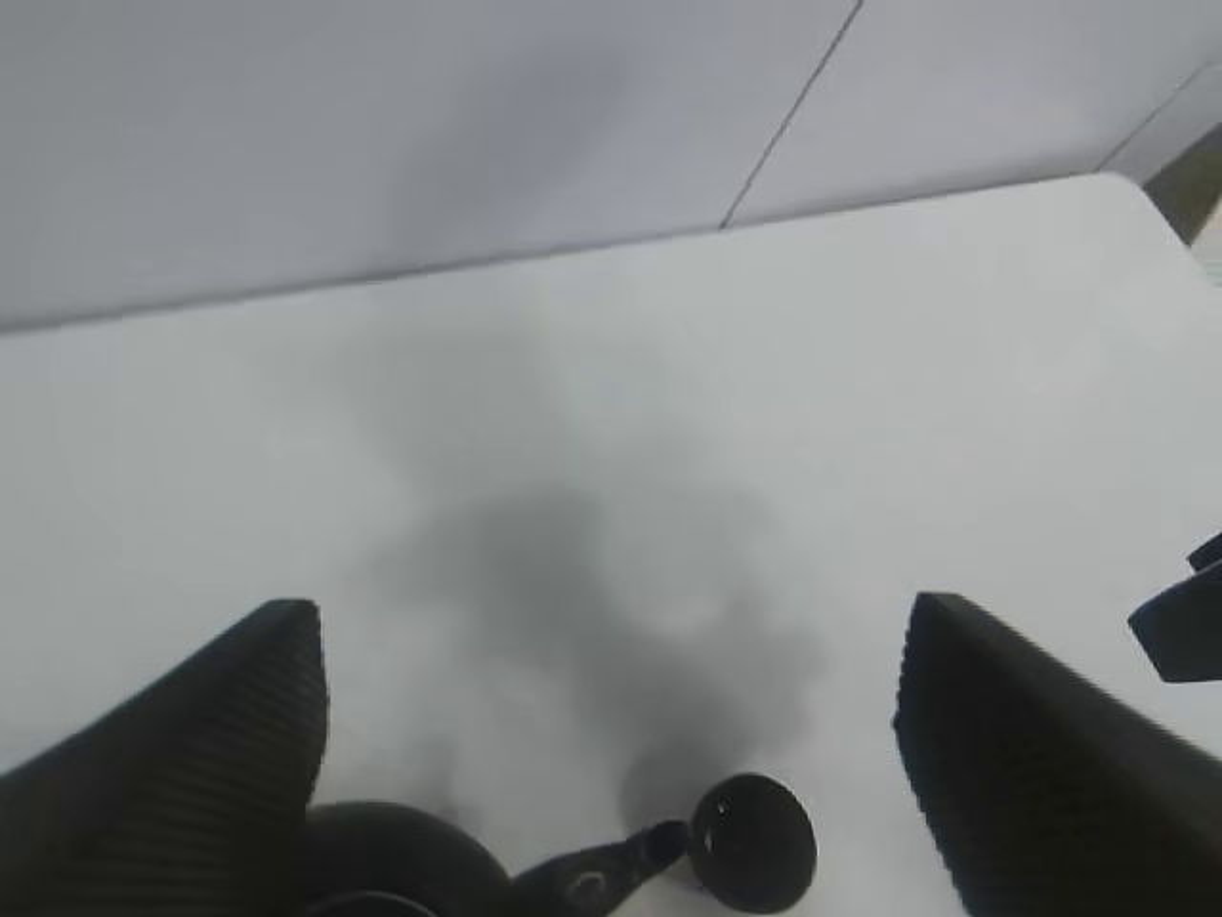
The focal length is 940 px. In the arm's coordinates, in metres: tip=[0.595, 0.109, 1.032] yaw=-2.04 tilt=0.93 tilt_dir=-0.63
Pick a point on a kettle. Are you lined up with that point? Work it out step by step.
Kettle: at (382, 860)
Going straight down, the gripper lands at: (446, 871)
Gap right in the image ≈ -0.020 m
Gap up in the image ≈ 0.002 m
Image right, in the arm's axes = (cos(yaw), sin(yaw)) = (cos(-2.04), sin(-2.04)) = (-0.452, -0.892)
Image up, in the arm's axes = (-sin(yaw), cos(yaw)) = (0.892, -0.452)
Move = gap right × image right + gap up × image up = -0.020 × (-0.452, -0.892) + 0.002 × (0.892, -0.452) = (0.011, 0.017) m
Goal = tip + move = (0.595, 0.109) + (0.011, 0.017) = (0.606, 0.126) m
Distance to move = √(0.011² + 0.017²) = 0.02025 m
Lined up (within 0.02 m)? 0.02025 ≥ 0.02, so no
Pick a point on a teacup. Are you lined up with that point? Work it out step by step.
Teacup: at (755, 841)
Going straight down, the gripper lands at: (446, 871)
Gap right in the image ≈ 0.133 m
Gap up in the image ≈ 0.020 m
Image right, in the arm's axes = (cos(yaw), sin(yaw)) = (cos(-2.04), sin(-2.04)) = (-0.452, -0.892)
Image up, in the arm's axes = (-sin(yaw), cos(yaw)) = (0.892, -0.452)
Move = gap right × image right + gap up × image up = 0.133 × (-0.452, -0.892) + 0.020 × (0.892, -0.452) = (-0.042, -0.128) m
Goal = tip + move = (0.595, 0.109) + (-0.042, -0.128) = (0.553, -0.019) m
Distance to move = √((-0.042)² + (-0.128)²) = 0.135 m
Lined up (within 0.02 m)? 0.135 ≥ 0.02, so no
